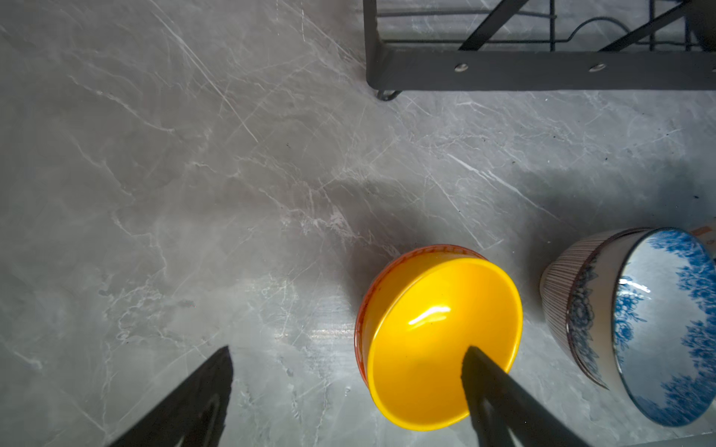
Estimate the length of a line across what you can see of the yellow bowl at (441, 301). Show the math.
Physical size ≈ 10.6 cm
Opposite edges: (373, 399), (496, 266)
Size in pixels = √((496 - 373)² + (399 - 266)²) = 181 px
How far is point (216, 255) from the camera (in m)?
0.210
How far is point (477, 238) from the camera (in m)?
0.230
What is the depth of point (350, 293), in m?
0.222
